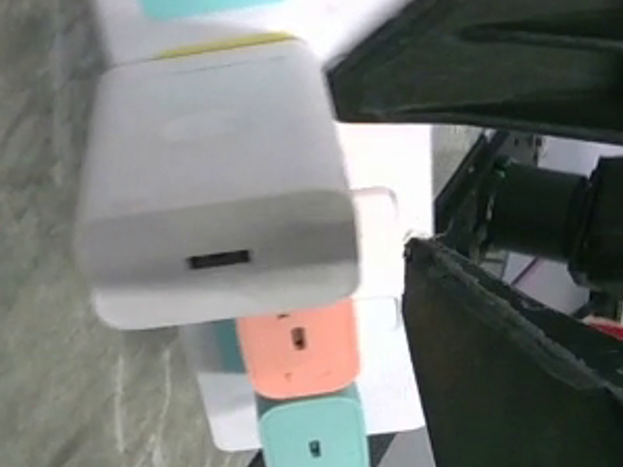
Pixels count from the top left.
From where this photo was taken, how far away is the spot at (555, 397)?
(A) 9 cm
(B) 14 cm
(A) 9 cm
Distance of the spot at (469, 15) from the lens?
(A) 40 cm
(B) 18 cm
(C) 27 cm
(B) 18 cm
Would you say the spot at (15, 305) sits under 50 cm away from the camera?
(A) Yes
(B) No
(A) Yes
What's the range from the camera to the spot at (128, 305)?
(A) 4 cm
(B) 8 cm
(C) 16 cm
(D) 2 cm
(C) 16 cm
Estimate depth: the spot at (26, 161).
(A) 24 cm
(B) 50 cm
(A) 24 cm
